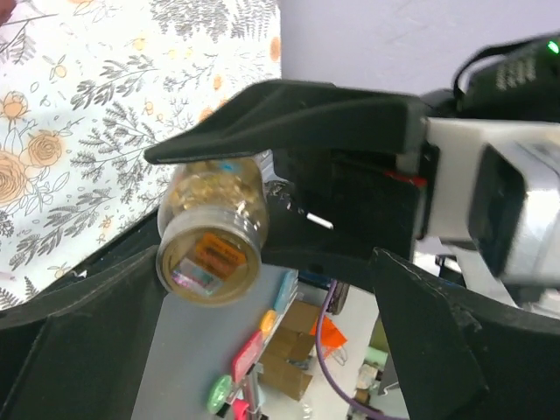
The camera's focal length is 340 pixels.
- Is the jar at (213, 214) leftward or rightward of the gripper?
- left
